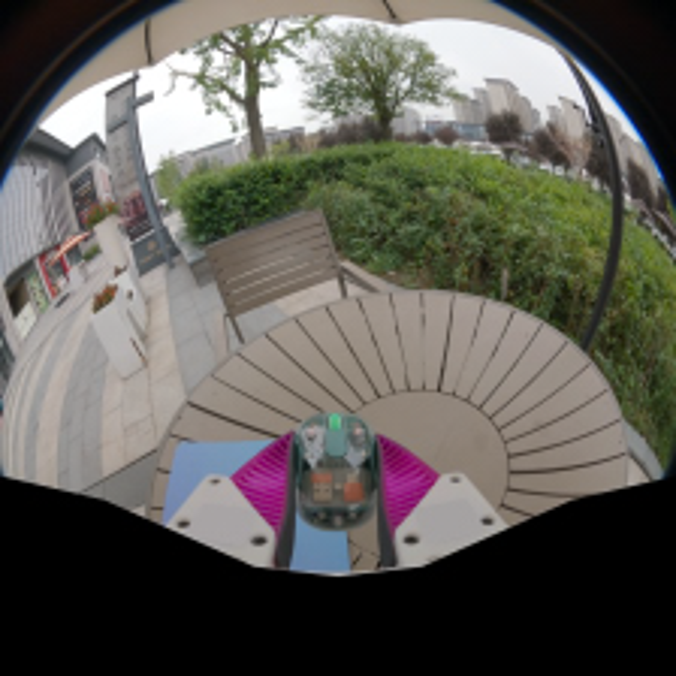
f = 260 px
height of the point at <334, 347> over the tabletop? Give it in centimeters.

0.0 centimeters

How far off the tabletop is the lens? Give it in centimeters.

32.0 centimeters

